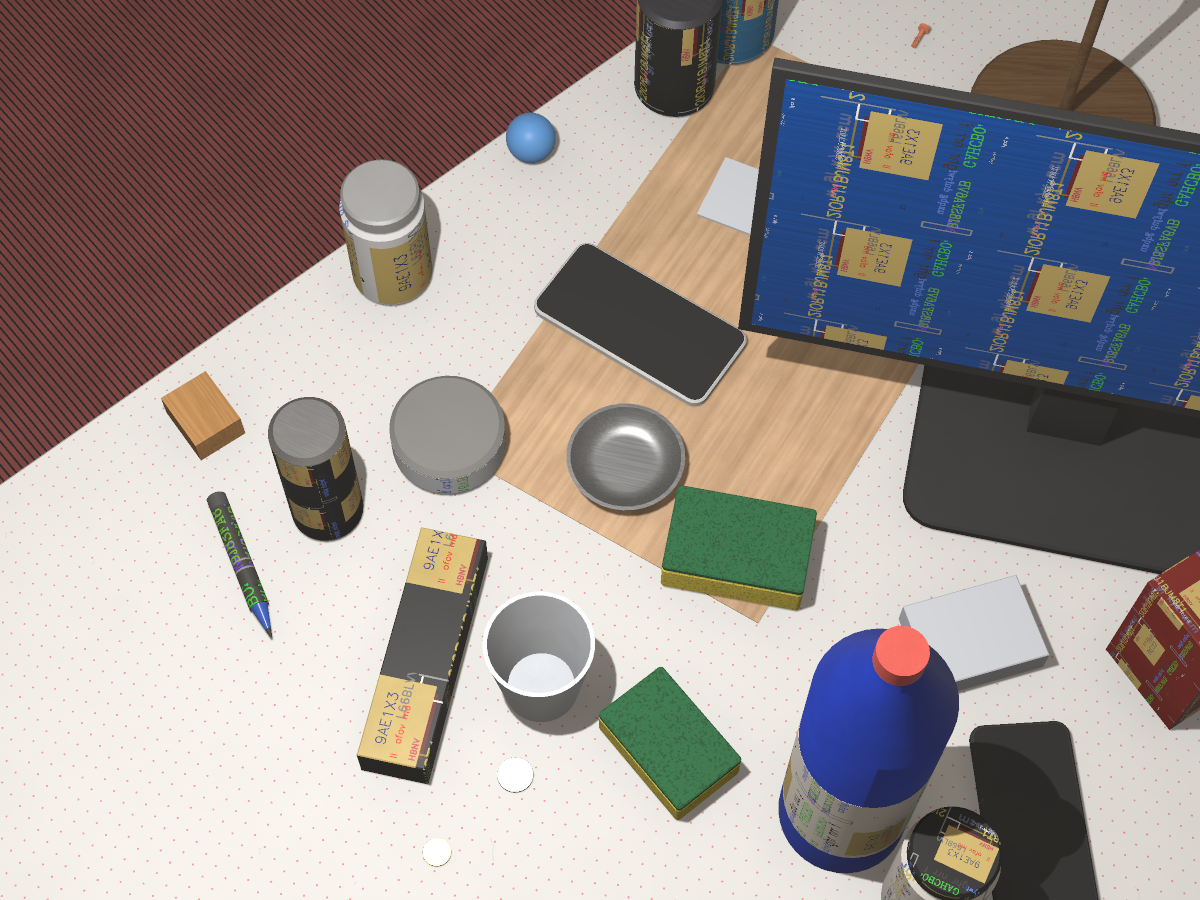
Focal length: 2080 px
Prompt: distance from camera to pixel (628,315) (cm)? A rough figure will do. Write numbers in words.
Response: one hundred sixty centimetres

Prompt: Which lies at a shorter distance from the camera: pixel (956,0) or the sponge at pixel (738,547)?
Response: the sponge at pixel (738,547)

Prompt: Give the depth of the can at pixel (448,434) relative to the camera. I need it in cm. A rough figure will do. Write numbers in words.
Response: one hundred fifty-two centimetres

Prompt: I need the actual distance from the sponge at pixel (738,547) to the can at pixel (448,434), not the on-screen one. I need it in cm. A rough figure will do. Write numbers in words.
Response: twenty-three centimetres

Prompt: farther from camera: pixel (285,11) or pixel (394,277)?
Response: pixel (285,11)

